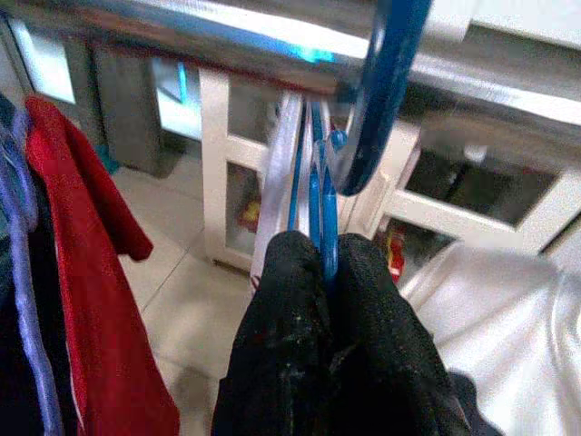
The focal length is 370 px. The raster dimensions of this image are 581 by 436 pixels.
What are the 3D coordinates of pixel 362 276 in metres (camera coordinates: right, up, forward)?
(0.015, -0.012, 0.075)

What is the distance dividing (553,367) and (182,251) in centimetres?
105.4

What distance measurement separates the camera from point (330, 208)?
8.9 centimetres

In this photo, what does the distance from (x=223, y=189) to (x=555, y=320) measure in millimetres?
756

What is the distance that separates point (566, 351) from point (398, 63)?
0.216m

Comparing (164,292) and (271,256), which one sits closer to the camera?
(271,256)

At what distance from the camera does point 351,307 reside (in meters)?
0.070

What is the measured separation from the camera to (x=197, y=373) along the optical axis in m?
0.890

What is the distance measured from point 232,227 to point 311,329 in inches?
38.57

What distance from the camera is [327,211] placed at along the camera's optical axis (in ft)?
0.291

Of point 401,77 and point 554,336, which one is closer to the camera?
point 401,77

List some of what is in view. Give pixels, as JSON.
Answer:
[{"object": "blue hanger", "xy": [319, 204]}]

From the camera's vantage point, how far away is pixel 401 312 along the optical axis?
66 millimetres

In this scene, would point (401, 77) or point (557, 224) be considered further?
point (557, 224)

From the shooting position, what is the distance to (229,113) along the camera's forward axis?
76.1 cm

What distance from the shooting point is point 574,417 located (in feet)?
0.662

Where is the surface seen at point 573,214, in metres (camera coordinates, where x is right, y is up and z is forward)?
(0.496, 0.003, 0.634)

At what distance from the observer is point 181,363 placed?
0.900m
